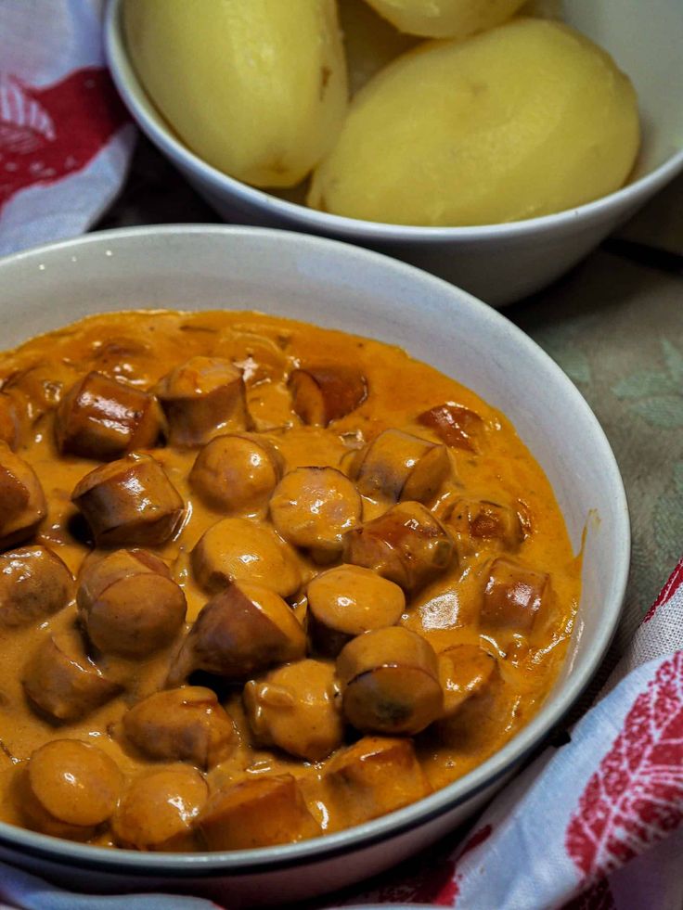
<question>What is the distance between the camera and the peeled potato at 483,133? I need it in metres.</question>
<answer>0.431 metres.</answer>
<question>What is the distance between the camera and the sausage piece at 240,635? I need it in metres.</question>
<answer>0.335 metres.</answer>
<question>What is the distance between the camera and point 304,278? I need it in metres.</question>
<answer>0.426 metres.</answer>
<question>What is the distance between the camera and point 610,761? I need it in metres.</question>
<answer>0.326 metres.</answer>
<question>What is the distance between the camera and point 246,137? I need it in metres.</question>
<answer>0.437 metres.</answer>
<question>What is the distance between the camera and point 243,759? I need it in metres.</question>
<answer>0.335 metres.</answer>
